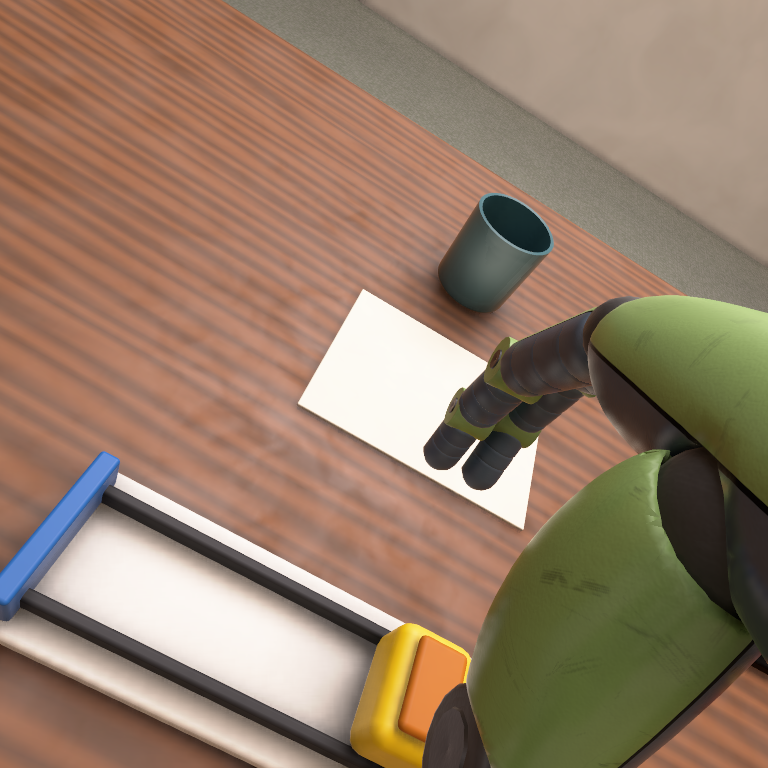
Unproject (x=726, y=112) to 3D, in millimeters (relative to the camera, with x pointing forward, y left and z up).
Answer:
(2722, -1553, 1231)

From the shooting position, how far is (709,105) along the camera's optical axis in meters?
2.724

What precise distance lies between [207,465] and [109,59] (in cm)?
38.2

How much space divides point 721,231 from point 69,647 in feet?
11.495

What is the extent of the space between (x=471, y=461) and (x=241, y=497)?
156 mm

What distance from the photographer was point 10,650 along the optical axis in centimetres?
24.7

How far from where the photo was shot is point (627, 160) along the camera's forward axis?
2985mm

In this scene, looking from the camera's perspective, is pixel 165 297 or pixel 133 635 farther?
pixel 165 297

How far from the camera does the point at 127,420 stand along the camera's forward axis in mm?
326

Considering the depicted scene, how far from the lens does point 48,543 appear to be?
24.4 cm

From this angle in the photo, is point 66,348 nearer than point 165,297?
Yes

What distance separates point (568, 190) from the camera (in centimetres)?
263.9

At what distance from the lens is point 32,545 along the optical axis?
241 millimetres

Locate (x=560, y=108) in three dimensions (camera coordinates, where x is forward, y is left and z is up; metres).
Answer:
(2.916, -0.857, 1.338)

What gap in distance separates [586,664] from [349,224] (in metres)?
0.470

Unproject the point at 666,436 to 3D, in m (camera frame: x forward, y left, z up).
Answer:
(0.084, -0.040, -0.007)

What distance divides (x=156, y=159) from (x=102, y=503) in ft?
0.937

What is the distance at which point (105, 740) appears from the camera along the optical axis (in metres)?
0.244

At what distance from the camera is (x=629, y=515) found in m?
0.076

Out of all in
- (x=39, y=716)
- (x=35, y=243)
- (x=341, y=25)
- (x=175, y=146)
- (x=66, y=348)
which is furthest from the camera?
(x=341, y=25)

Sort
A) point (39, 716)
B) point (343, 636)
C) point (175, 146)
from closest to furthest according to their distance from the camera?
point (39, 716)
point (343, 636)
point (175, 146)

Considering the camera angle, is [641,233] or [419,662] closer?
[419,662]

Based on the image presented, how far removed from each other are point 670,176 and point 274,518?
10.582 feet
